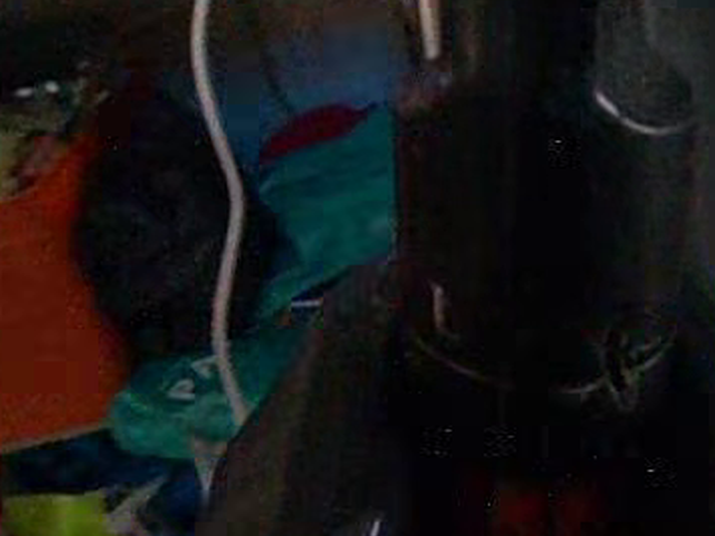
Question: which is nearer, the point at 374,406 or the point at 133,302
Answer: the point at 374,406

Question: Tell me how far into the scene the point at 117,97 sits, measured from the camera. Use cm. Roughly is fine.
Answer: 72 cm

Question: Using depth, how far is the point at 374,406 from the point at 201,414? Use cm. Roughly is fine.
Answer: 57 cm

